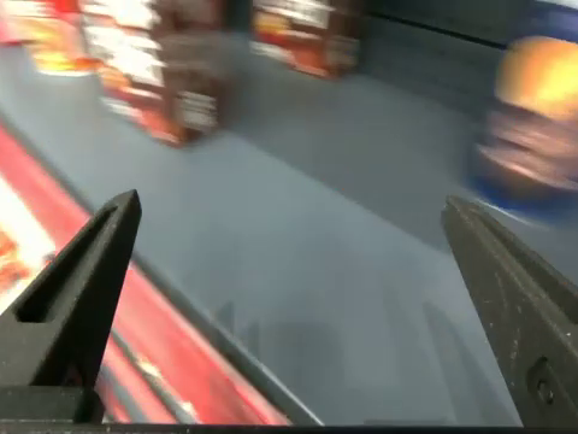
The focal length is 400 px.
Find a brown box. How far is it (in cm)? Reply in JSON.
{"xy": [306, 29], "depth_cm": 38.1}
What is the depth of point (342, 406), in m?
0.179
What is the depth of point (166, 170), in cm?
29.9
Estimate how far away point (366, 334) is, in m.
0.204
